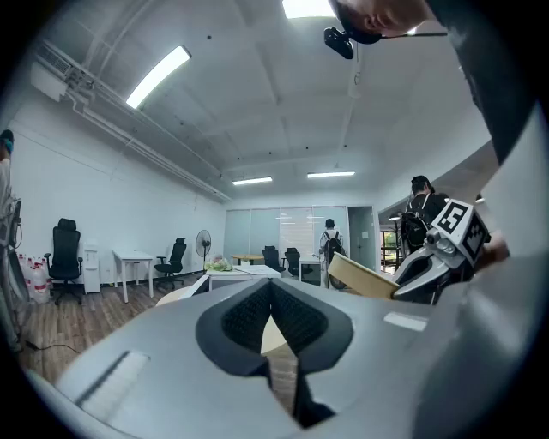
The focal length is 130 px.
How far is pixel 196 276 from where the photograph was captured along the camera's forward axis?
11.775 feet

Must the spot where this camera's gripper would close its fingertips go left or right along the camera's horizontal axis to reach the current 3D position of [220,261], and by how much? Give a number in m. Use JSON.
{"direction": "left", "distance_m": 0.355}

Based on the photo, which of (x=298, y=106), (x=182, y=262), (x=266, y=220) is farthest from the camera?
(x=266, y=220)

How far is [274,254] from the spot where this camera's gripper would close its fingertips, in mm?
4331

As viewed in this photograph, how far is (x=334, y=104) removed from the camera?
6.948 ft

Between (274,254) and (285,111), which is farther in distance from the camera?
(274,254)

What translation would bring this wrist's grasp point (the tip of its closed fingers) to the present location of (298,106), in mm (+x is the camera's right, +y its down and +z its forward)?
(561, -2525, 2192)

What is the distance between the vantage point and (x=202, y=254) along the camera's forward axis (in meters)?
3.626

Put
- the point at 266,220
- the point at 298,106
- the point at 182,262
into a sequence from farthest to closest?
the point at 266,220 → the point at 182,262 → the point at 298,106

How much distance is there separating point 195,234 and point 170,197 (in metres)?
1.443

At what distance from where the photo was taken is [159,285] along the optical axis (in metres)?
2.340

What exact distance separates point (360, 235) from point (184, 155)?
6.906 m

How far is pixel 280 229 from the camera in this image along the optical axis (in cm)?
466.6

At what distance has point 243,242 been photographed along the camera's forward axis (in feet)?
16.149

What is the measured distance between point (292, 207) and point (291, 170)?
1.413m

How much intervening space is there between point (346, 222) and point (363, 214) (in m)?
1.032

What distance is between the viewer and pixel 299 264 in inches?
135.40

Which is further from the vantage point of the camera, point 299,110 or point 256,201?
point 256,201

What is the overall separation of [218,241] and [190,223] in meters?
1.450

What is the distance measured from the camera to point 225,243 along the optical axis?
5119mm

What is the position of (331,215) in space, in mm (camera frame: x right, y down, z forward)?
(2058, -95, 4325)

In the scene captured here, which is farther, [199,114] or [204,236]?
[204,236]

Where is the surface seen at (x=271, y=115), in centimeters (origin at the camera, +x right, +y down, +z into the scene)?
(-3.9, -241.7, 255.3)

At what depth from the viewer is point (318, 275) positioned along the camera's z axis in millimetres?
3611

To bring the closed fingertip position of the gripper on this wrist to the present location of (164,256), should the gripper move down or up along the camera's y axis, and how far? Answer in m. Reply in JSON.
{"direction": "down", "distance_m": 0.967}

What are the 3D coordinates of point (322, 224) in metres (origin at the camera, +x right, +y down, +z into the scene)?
(1.708, 0.207, 4.343)

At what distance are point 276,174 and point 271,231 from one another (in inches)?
87.89
